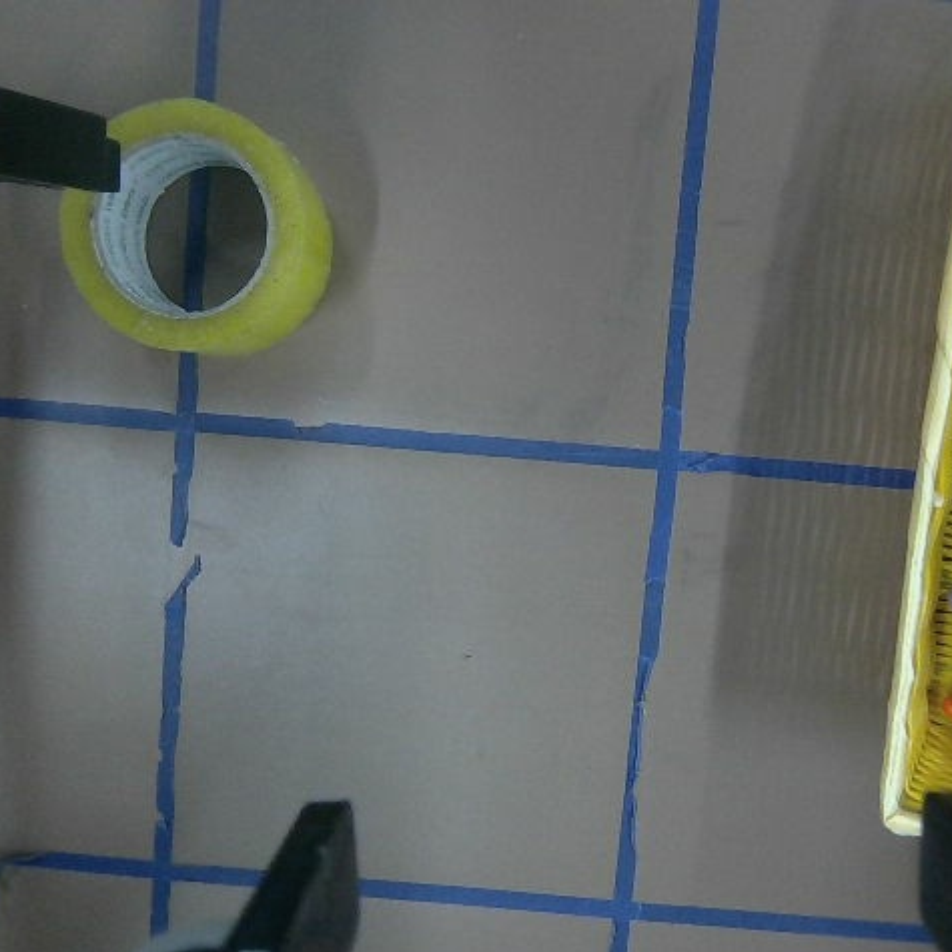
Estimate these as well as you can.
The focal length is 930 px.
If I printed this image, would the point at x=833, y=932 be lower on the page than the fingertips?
Yes.

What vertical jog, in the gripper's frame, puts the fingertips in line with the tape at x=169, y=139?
0.181 meters up.

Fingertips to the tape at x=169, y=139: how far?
Roughly 0.382 meters.

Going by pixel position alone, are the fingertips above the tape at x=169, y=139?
No.

